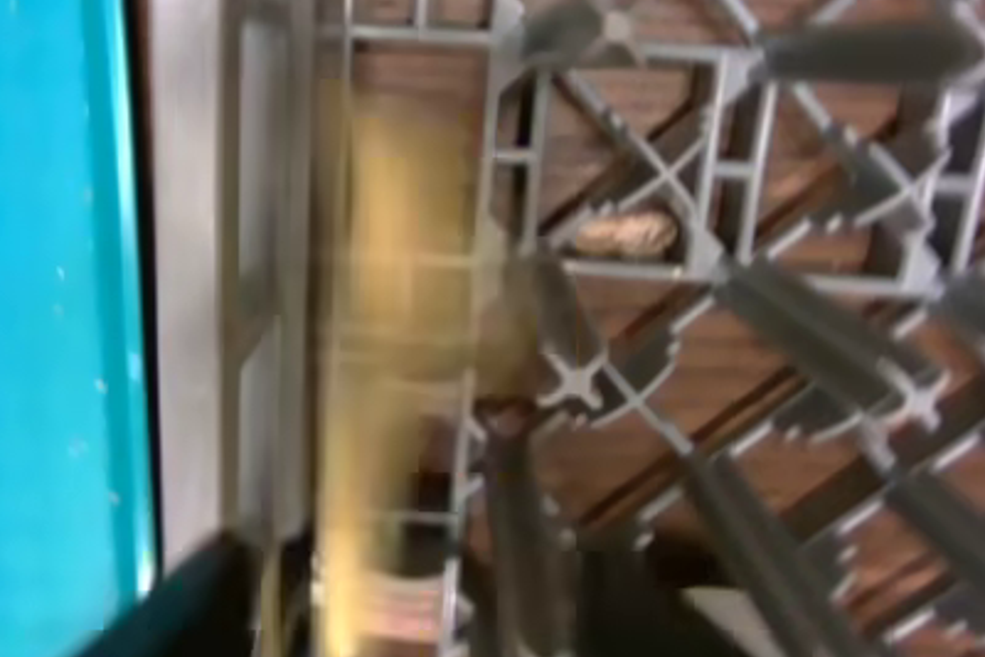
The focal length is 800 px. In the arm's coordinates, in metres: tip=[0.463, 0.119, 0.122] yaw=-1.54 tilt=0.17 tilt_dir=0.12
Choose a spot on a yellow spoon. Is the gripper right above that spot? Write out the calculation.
Yellow spoon: pixel (397, 335)
Spot straight below the gripper: (420, 303)
Offset right in the image ≈ -0.006 m
Offset up in the image ≈ -0.009 m
Image right, in the arm's axes = (cos(yaw), sin(yaw)) = (cos(-1.54), sin(-1.54)) = (0.031, -1.000)
Image up, in the arm's axes = (-sin(yaw), cos(yaw)) = (1.000, 0.031)
Move = offset right * image right + offset up * image up = -0.006 * (0.031, -1.000) + (-0.009) * (1.000, 0.031) = (-0.009, 0.006) m
Target = tip + move = (0.463, 0.119) + (-0.009, 0.006) = (0.454, 0.125) m
Distance to move = sqrt((-0.009)^2 + 0.006^2) = 0.011 m
Lined up (within 0.02 m)? 0.011 < 0.02, so yes
